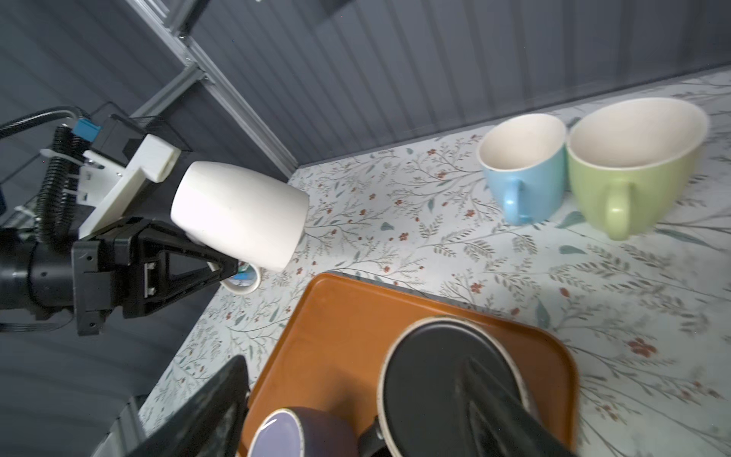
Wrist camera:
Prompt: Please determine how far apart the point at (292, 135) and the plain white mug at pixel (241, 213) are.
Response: About 67.0 centimeters, straight-line.

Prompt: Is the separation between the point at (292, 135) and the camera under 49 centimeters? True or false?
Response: false

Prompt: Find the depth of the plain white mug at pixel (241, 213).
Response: 21.3 centimeters or so.

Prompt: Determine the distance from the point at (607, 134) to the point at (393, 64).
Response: ~37.3 centimeters

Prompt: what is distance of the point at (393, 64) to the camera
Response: I'd estimate 50.6 centimeters.

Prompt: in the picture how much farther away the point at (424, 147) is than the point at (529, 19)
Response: The point at (424, 147) sits 17.5 centimeters further back.

